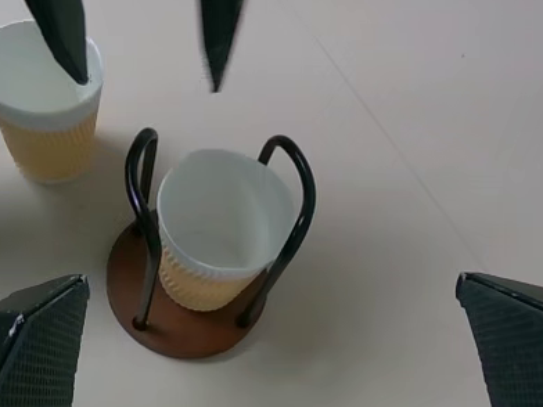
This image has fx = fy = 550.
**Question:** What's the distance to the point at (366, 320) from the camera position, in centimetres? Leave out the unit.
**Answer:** 37.6

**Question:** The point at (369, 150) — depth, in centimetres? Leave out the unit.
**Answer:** 45.5

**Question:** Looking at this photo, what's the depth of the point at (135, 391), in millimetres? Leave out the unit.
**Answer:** 307

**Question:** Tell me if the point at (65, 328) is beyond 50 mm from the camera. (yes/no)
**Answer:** Yes

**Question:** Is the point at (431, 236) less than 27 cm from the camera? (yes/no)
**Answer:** No

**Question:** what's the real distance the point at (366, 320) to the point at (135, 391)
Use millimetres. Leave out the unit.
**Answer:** 161

